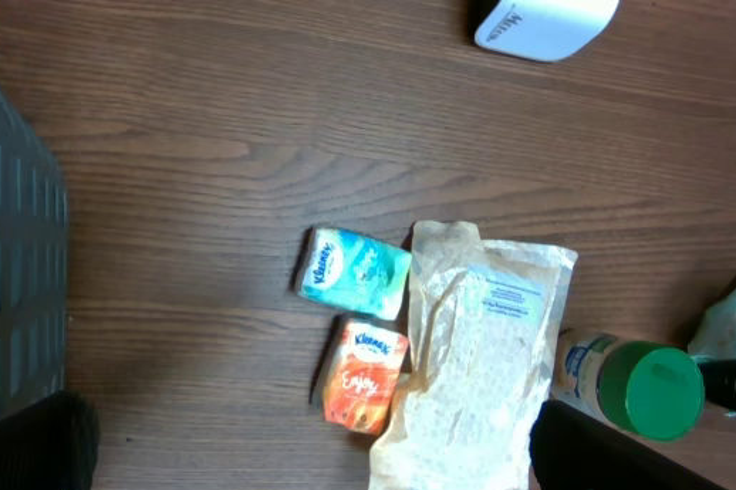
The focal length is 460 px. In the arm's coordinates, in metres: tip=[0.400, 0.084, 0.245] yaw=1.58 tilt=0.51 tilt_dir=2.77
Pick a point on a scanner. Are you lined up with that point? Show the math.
Scanner: pixel (543, 22)
Going straight down, the gripper lands at: (237, 308)
Error right in the picture ≈ 0.217 m
Error up in the picture ≈ 0.214 m
Picture right, in the arm's axes = (cos(yaw), sin(yaw)) = (cos(1.58), sin(1.58)) = (-0.009, 1.000)
Picture up, in the arm's axes = (-sin(yaw), cos(yaw)) = (-1.000, -0.009)
Move = error right × picture right + error up × picture up = 0.217 × (-0.009, 1.000) + 0.214 × (-1.000, -0.009) = (-0.216, 0.215) m
Goal = tip + move = (0.400, 0.084) + (-0.216, 0.215) = (0.184, 0.299) m
Distance to move = √((-0.216)² + 0.215²) = 0.305 m
Lined up (within 0.02 m)? 0.305 ≥ 0.02, so no
